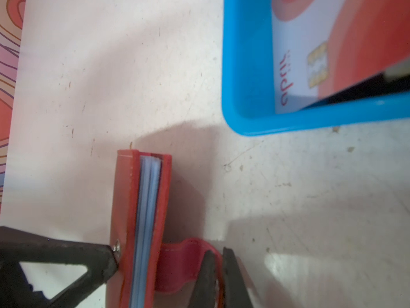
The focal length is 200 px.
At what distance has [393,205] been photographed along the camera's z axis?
67 mm

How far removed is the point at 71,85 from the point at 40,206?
164 mm

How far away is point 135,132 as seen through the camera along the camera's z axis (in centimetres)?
16.2

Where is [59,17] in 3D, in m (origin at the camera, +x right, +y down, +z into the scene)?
(-0.219, -0.194, 0.304)

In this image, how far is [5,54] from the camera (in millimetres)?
471

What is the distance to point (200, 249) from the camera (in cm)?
10.7

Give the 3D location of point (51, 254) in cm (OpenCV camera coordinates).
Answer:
(-8.1, 5.0, 11.0)

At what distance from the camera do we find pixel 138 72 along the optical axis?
16.7cm

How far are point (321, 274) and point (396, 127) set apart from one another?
0.060 meters

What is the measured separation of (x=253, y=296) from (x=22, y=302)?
13.1 cm

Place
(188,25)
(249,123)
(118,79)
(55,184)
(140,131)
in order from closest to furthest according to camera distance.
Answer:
(249,123) < (188,25) < (140,131) < (118,79) < (55,184)

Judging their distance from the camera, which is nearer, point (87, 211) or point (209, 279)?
point (209, 279)

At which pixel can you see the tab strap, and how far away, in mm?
[180, 264], 103 mm

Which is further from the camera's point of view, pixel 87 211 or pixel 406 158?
pixel 87 211

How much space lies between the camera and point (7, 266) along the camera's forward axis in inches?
4.63

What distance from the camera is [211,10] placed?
123mm

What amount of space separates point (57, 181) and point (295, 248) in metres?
0.281

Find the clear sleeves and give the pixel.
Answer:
(146, 216)

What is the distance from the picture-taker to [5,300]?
0.376ft
